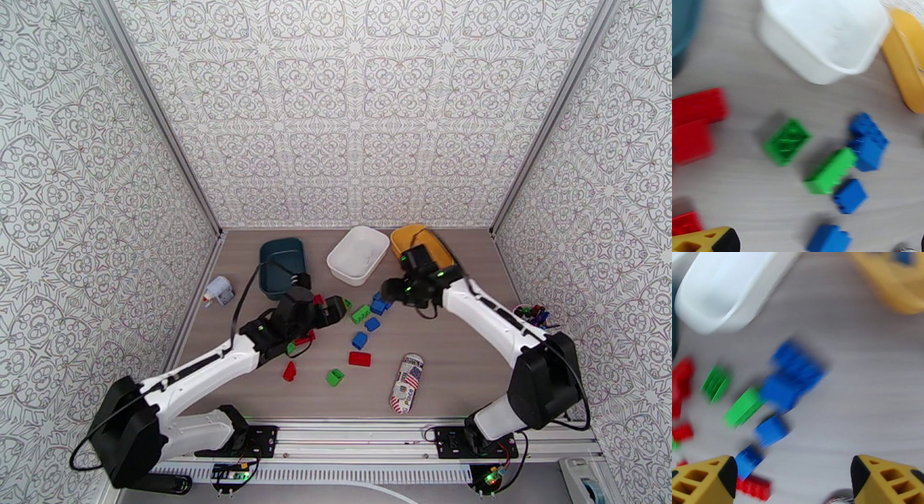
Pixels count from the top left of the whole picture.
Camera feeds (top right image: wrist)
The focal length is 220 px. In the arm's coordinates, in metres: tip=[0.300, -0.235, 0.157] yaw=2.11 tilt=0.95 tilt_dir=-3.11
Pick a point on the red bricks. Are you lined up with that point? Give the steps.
Red bricks: at (696, 107)
Spot straight below the gripper: (744, 222)
Offset right in the picture ≈ -0.068 m
Offset up in the picture ≈ 0.106 m
Picture right, in the arm's axes = (cos(yaw), sin(yaw)) = (cos(2.11), sin(2.11)) = (-0.513, 0.858)
Picture up, in the arm's axes = (-sin(yaw), cos(yaw)) = (-0.858, -0.513)
Move = offset right * picture right + offset up * picture up = -0.068 * (-0.513, 0.858) + 0.106 * (-0.858, -0.513) = (-0.056, -0.113) m
New position = tip + move = (0.300, -0.235) + (-0.056, -0.113) = (0.244, -0.348) m
Length of the move = sqrt((-0.056)^2 + (-0.113)^2) = 0.126 m
Lined up (within 0.02 m)? 0.126 >= 0.02, so no
